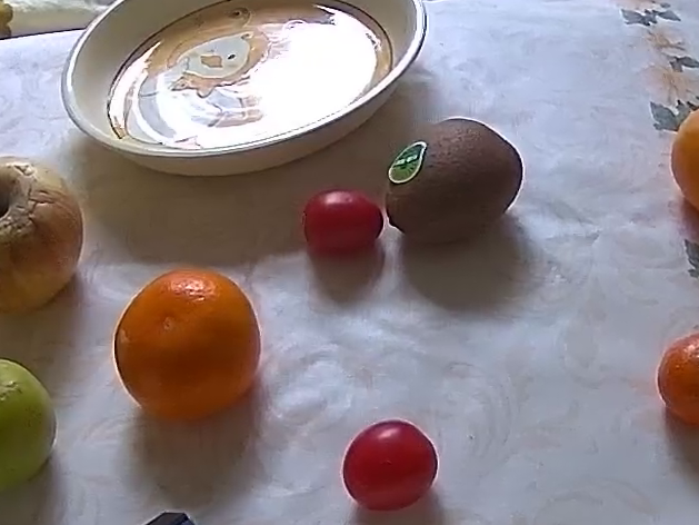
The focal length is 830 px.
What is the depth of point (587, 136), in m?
0.401
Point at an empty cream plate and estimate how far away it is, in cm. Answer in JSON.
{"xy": [247, 59], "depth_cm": 43.4}
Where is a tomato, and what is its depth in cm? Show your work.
Location: (388, 463)
Edges: (342, 466), (438, 466)
Span in the image = 438 − 342 = 96 px
Real span ≈ 3.2 cm
Distance from the camera = focal length × real span ÷ span in the image = 830 × 3.2 ÷ 96 = 27.7 cm
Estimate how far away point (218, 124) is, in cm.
40.1
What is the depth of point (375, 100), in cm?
37.2
